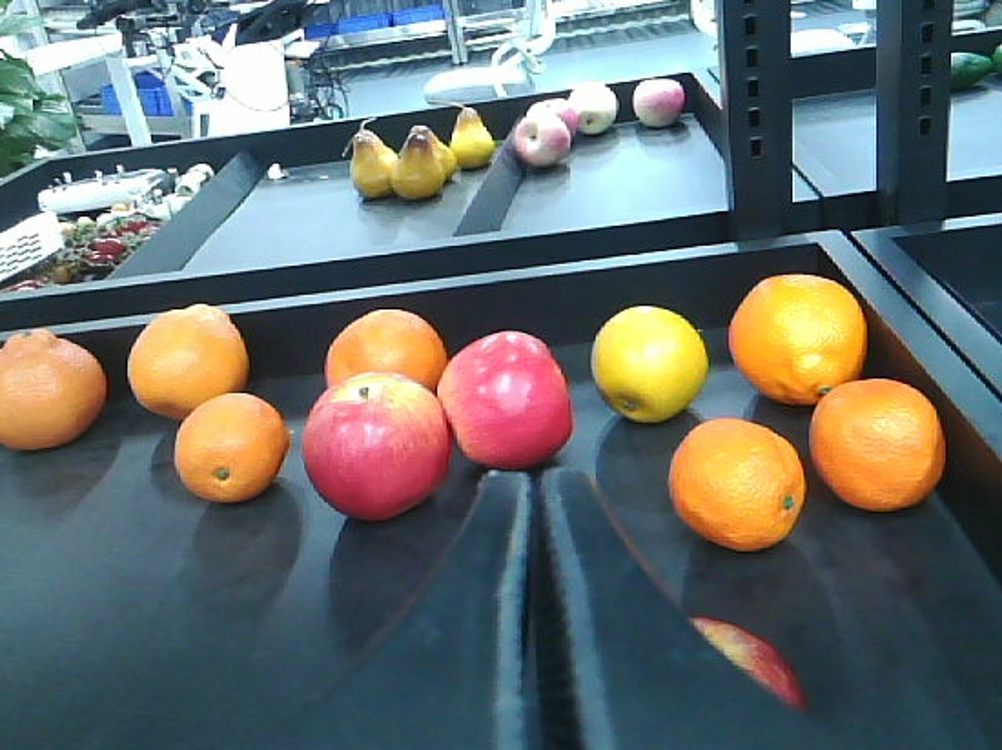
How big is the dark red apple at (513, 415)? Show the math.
True span ≈ 9.0 cm
Opposite edges: (482, 339), (533, 464)
Span in the image = √((533 - 482)² + (464 - 339)²) = 135 px
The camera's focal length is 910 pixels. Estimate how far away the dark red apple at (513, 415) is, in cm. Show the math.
Distance from the camera = focal length × true span / span in the image = 910 × 9.0 / 135 = 60.7 cm
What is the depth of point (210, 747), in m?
0.448
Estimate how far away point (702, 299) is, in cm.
81.3
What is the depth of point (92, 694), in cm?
49.6
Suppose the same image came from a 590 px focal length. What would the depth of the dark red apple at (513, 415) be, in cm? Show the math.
Distance from the camera = focal length × true span / span in the image = 590 × 9.0 / 135 = 39.3 cm
